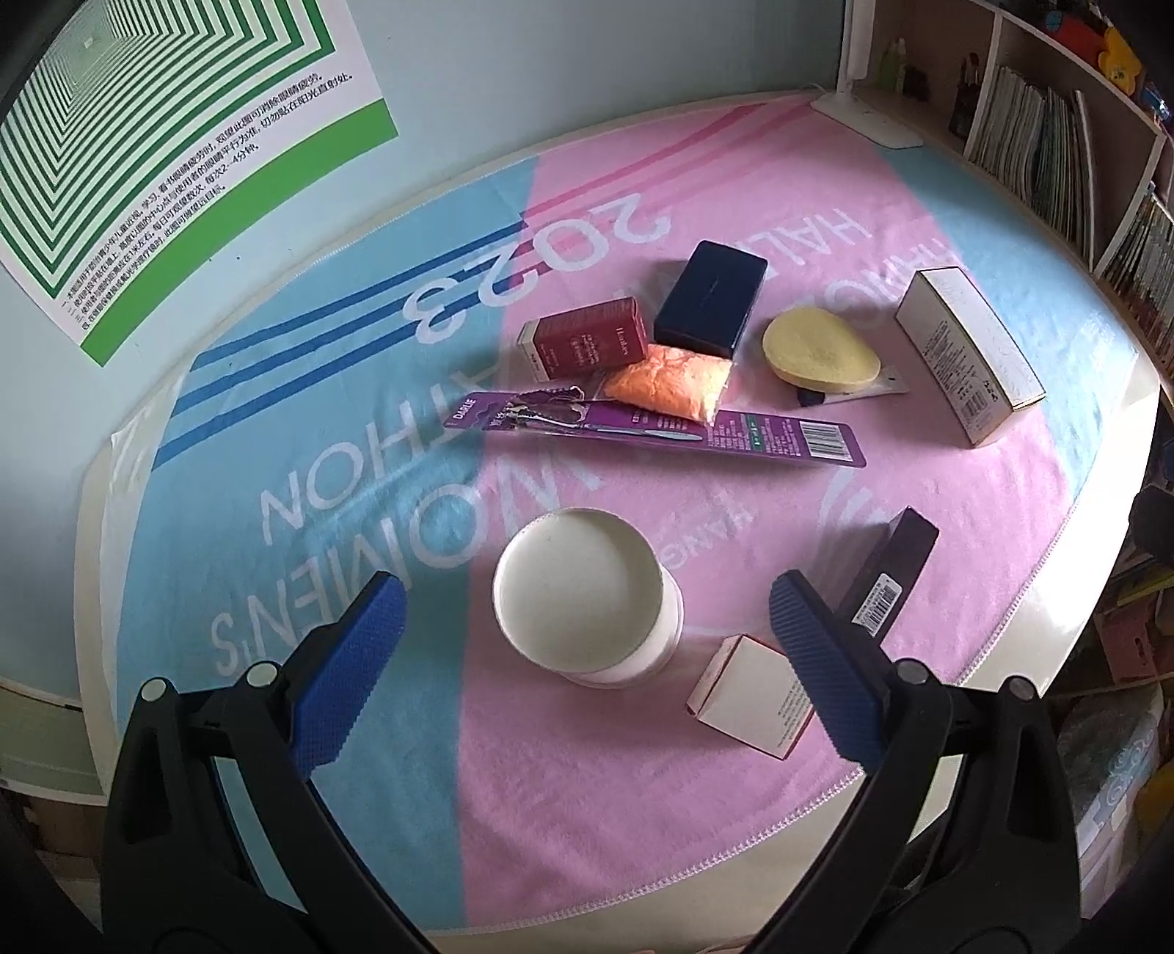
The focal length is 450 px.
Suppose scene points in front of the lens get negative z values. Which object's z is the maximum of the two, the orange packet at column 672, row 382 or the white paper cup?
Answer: the white paper cup
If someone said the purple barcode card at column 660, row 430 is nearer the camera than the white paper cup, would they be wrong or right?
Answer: wrong
